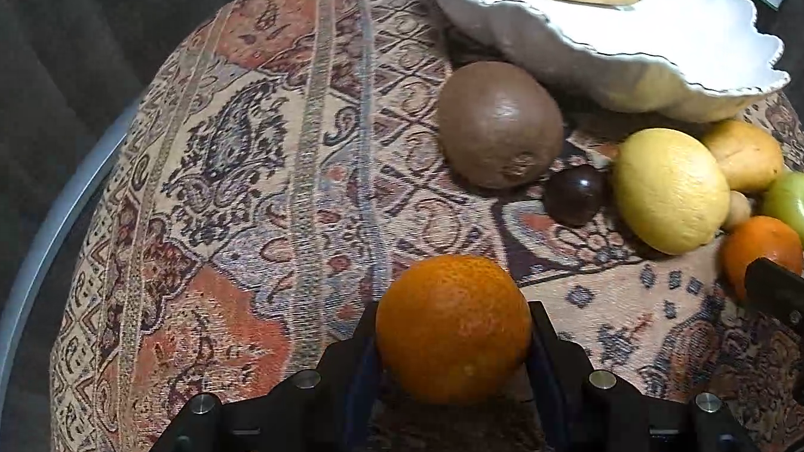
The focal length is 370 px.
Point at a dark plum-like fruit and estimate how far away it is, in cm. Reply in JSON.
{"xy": [576, 195], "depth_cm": 15.5}
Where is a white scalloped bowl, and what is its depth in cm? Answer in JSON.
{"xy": [584, 51], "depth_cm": 14.5}
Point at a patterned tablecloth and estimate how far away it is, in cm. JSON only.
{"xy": [267, 182], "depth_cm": 17.0}
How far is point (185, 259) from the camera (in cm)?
14.6
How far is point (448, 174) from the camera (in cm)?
17.9
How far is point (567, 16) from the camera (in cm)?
25.3
